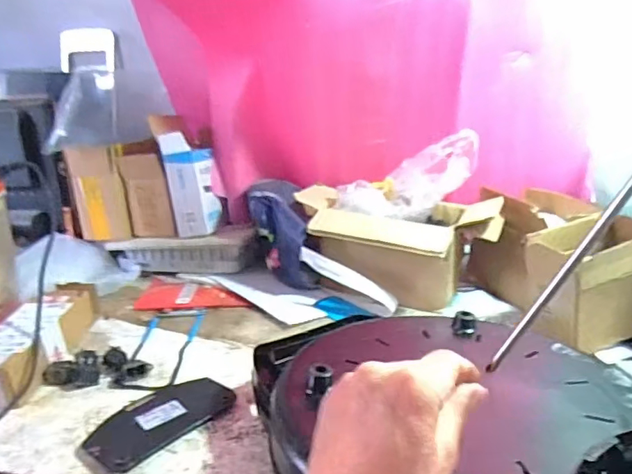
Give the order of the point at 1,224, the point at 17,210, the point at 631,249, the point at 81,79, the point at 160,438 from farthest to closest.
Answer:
the point at 17,210 > the point at 81,79 > the point at 1,224 > the point at 631,249 > the point at 160,438

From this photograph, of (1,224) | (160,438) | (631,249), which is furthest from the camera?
(1,224)

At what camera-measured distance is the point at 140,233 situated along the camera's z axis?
981 millimetres

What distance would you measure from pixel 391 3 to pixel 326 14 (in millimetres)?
94

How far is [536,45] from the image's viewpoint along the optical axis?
84.1cm

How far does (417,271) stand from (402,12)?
1.221 feet

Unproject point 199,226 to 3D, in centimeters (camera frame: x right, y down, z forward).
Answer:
(-21.3, -1.8, 92.1)

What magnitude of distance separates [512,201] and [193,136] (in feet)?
2.051

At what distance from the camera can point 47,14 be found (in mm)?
1261

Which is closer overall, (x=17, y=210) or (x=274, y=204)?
(x=274, y=204)

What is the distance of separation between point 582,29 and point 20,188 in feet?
3.455

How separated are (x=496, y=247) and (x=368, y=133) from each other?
0.908ft

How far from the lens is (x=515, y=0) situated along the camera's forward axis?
31.86 inches

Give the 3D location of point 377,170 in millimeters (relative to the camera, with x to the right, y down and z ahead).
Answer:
(107, -117, 925)

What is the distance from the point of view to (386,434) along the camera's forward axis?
0.894ft

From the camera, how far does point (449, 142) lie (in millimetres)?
767

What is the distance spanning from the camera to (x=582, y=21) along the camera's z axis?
815 mm

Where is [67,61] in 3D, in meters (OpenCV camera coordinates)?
(-0.557, -0.393, 1.116)

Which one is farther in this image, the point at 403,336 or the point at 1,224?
the point at 1,224

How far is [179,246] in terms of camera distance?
3.106 ft

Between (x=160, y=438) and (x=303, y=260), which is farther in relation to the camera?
(x=303, y=260)

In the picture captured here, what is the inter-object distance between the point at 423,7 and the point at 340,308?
0.448 m

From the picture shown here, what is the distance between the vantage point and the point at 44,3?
1.253 metres
